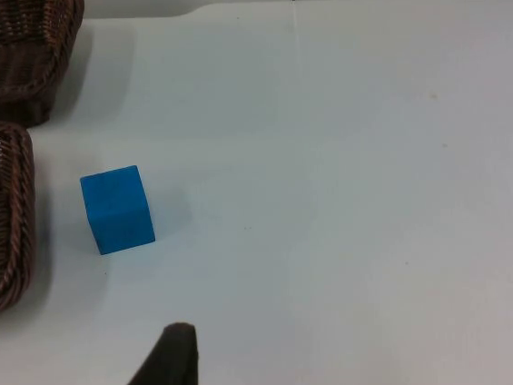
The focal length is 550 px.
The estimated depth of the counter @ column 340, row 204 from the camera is 50 centimeters.
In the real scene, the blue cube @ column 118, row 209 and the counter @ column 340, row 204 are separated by 20 centimeters, point to point.
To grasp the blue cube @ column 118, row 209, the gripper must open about 5 centimeters.
